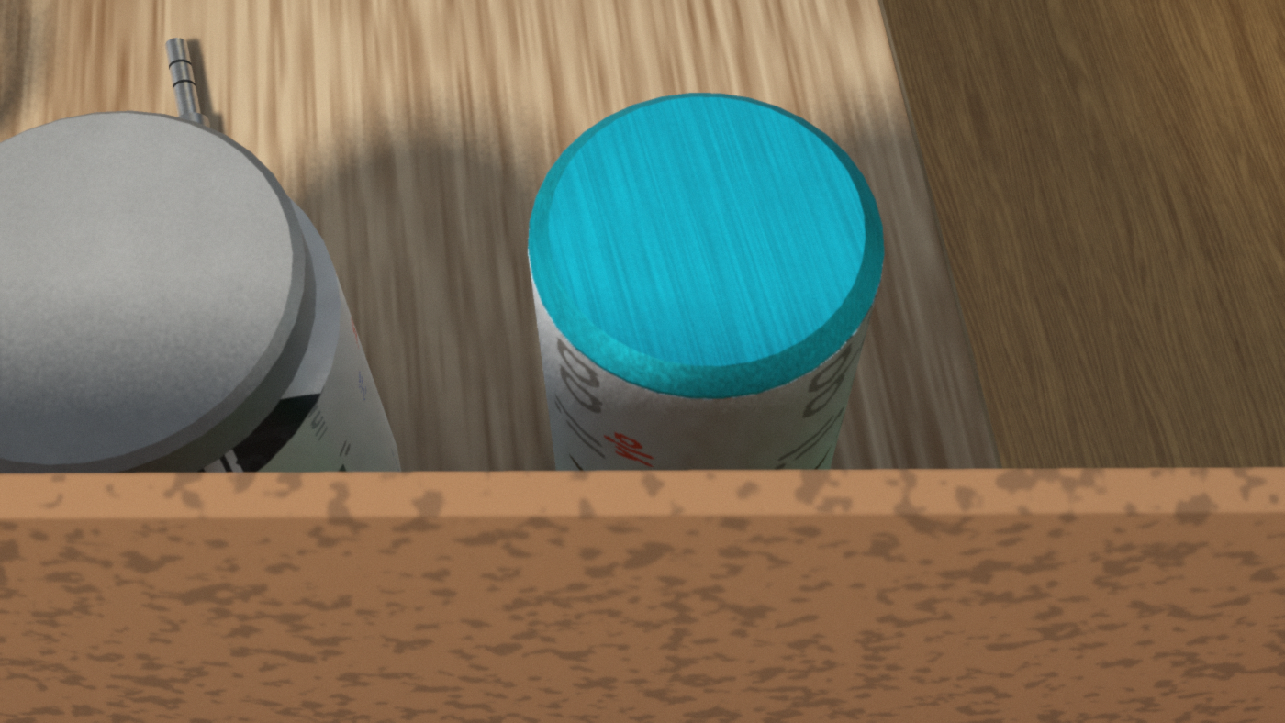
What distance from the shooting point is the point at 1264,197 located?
1.265 meters

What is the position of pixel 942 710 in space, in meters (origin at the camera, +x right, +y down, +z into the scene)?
(0.043, 0.050, 0.221)

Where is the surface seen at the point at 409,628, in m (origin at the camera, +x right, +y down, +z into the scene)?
(-0.028, 0.032, 0.185)

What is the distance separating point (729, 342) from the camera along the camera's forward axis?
272mm

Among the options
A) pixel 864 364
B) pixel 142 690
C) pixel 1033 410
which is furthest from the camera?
pixel 1033 410

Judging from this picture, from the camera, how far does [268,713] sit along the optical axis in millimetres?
220

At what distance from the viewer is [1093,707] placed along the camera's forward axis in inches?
8.64

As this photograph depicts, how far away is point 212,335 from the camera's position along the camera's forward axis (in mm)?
282

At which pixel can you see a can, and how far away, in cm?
(702, 288), 27.7 cm

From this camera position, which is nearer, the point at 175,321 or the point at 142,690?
the point at 142,690

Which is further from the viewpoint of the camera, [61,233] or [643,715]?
[61,233]

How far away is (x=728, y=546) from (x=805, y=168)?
0.141m

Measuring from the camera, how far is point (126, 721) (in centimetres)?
22.4

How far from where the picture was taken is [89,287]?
28.7cm

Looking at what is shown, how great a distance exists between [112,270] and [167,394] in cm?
2.9

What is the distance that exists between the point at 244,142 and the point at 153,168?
0.144 metres

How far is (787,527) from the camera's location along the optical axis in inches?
6.12

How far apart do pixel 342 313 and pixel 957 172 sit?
3.374 ft
